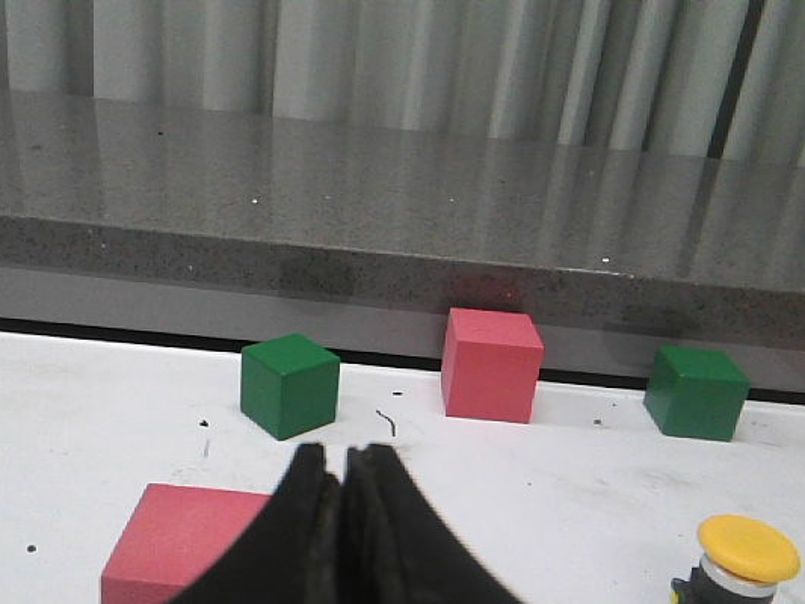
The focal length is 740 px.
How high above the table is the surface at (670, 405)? 2.3 cm
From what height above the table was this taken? 26.4 cm
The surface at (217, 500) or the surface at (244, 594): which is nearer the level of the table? The surface at (217, 500)
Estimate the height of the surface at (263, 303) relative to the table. 4.2 cm
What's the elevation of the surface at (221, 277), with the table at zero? 6.1 cm
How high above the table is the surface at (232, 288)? 5.2 cm
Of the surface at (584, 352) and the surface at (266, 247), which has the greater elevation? The surface at (266, 247)
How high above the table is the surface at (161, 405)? 0.0 cm
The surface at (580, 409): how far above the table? 0.0 cm
